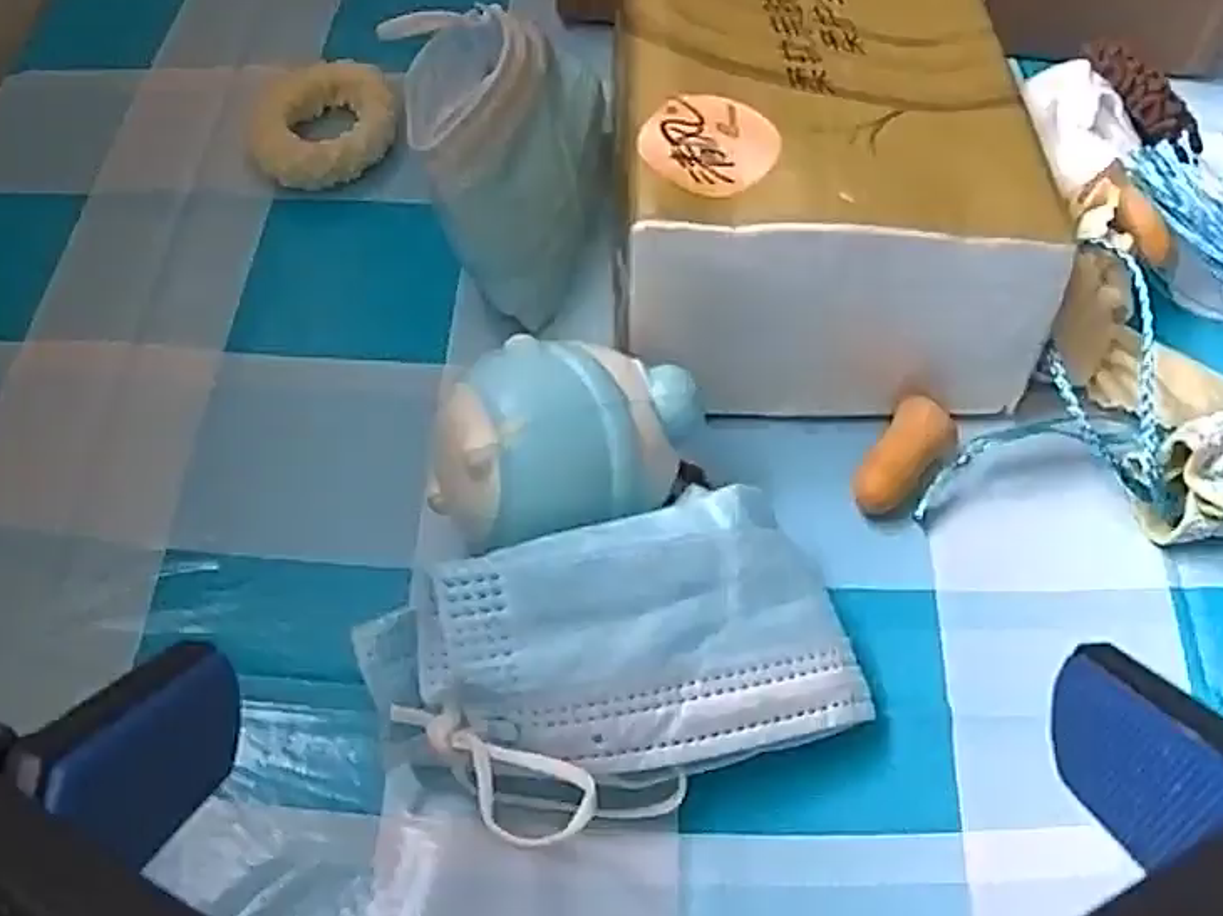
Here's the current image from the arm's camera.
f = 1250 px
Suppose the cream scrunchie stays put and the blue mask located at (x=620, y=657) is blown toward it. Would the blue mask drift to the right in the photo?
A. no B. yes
A
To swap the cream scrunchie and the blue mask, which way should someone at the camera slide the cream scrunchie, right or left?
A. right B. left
A
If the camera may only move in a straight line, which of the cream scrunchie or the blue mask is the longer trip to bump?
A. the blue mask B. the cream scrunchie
B
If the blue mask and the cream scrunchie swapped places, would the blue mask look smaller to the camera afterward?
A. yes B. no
A
